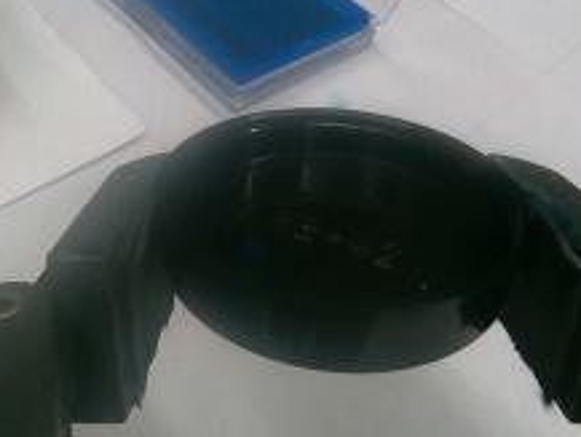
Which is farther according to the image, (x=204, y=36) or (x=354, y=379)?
(x=204, y=36)

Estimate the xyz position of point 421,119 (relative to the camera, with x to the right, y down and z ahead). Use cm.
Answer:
(5.8, -4.4, 25.5)

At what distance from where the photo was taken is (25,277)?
0.174m

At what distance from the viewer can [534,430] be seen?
0.180 meters

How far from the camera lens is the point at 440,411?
0.177 meters

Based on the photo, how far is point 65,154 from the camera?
204mm

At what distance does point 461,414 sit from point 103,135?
15.3cm

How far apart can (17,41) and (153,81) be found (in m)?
0.059

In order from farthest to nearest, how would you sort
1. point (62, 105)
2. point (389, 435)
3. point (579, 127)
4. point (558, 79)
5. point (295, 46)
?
point (558, 79), point (579, 127), point (295, 46), point (62, 105), point (389, 435)

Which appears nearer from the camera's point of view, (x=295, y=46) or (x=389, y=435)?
(x=389, y=435)

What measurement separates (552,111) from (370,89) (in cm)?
9.2

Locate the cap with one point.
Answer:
(338, 234)

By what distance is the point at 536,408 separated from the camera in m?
0.184

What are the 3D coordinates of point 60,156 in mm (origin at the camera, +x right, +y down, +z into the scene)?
(-81, -22, 203)

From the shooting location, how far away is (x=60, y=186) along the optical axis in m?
0.195

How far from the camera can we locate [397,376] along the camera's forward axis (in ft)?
0.593

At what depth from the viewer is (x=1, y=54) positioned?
0.741 ft
